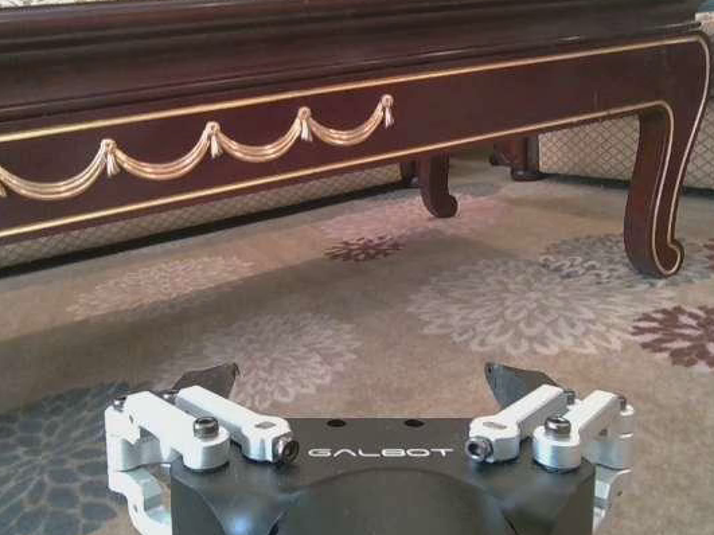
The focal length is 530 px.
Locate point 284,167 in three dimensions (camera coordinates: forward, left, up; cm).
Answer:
(61.9, 8.6, 11.9)

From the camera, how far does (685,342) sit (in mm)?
759

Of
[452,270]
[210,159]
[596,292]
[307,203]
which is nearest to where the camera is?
[210,159]

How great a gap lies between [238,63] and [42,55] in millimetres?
189

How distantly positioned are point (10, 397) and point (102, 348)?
6.92 inches

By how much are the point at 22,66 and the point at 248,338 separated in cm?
59.0

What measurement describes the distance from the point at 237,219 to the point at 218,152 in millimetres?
1292

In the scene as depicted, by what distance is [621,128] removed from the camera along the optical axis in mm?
1499

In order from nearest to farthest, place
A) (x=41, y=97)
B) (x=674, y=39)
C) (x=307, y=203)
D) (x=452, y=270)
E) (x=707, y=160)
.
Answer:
(x=41, y=97) < (x=674, y=39) < (x=452, y=270) < (x=707, y=160) < (x=307, y=203)

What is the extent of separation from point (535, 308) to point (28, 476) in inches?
31.36

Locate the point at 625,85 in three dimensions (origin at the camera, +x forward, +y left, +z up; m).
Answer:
(0.818, -0.416, 0.283)

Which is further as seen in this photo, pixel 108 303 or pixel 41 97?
pixel 108 303

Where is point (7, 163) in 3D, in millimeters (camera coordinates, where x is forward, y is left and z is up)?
(496, 342, 102)

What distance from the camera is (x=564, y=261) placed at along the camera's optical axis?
1120 mm

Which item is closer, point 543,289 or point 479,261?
point 543,289

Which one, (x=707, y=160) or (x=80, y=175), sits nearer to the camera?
(x=80, y=175)

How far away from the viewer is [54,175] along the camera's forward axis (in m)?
0.52

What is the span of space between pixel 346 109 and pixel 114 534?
53.4cm

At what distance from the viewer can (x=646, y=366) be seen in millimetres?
717

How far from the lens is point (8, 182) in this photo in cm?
50.0

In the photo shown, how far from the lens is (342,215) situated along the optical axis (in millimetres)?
1796

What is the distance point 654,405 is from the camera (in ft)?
2.09

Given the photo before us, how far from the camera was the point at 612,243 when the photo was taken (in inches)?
46.45
